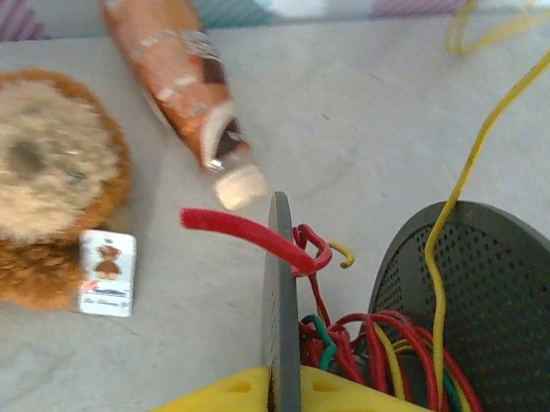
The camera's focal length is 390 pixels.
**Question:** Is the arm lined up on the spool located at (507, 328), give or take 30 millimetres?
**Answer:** no

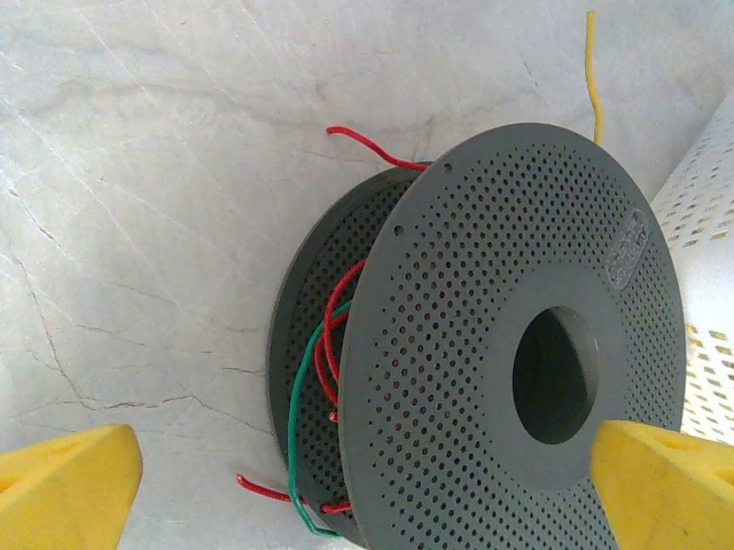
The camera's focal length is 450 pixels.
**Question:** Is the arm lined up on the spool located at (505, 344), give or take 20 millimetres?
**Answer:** no

